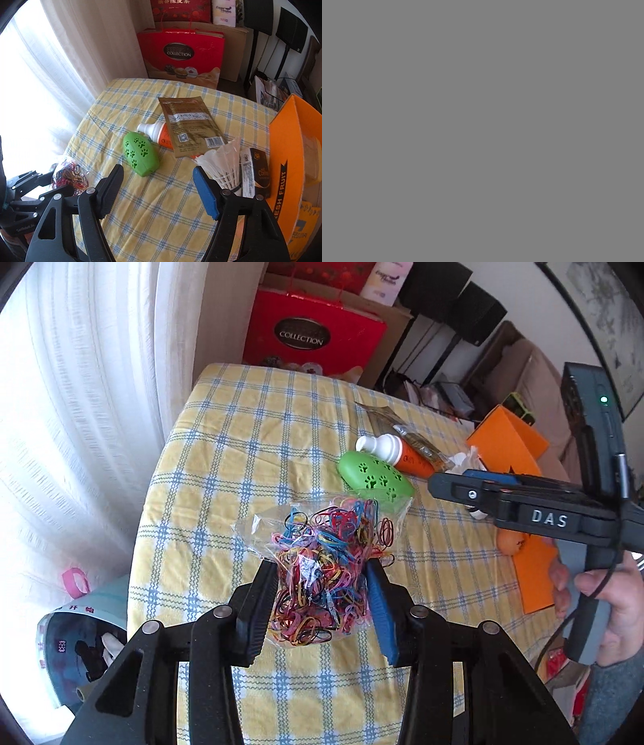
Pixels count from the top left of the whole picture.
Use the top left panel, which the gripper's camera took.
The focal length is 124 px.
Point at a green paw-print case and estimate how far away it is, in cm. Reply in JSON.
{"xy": [141, 153], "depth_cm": 16.6}
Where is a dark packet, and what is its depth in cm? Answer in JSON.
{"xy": [260, 171], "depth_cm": 11.0}
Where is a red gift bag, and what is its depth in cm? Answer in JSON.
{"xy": [181, 54], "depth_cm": 37.9}
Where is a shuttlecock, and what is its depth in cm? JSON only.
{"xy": [223, 161], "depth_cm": 12.0}
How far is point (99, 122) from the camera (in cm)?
24.4
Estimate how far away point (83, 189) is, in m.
0.129
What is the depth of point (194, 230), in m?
0.124
